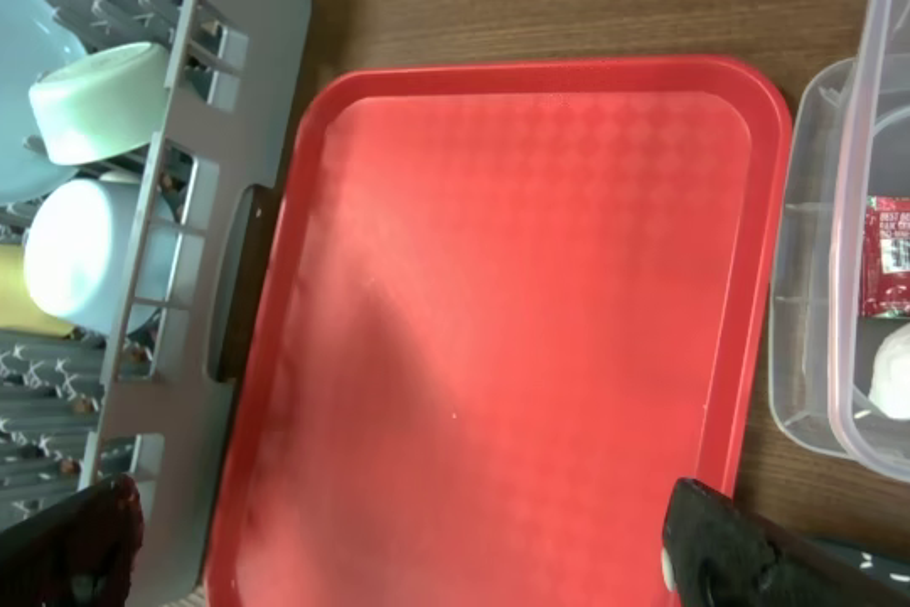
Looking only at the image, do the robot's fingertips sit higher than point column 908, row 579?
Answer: Yes.
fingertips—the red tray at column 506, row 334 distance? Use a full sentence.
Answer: The red tray at column 506, row 334 is located 23.7 centimetres from the end effector's fingertips.
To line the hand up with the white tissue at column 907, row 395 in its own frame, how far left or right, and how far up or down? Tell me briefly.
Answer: Move the gripper 20.2 centimetres right and 5.3 centimetres down.
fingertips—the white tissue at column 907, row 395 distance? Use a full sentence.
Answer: The white tissue at column 907, row 395 is located 23.7 centimetres from the end effector's fingertips.
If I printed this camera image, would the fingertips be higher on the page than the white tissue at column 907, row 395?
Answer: No.
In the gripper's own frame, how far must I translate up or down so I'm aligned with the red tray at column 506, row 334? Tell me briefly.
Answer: Move 8.1 centimetres down.
